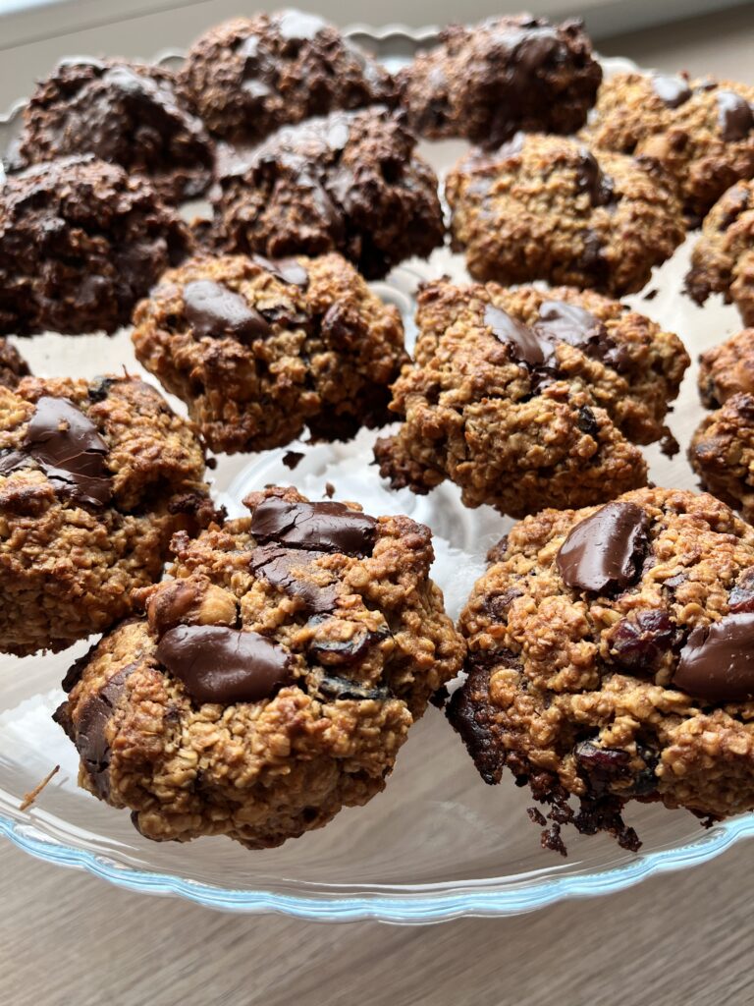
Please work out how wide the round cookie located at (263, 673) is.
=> 7.0cm.
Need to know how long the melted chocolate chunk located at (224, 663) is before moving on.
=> 2.3cm.
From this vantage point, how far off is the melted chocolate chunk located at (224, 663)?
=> 23.8cm.
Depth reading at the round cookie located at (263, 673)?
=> 23.6cm.
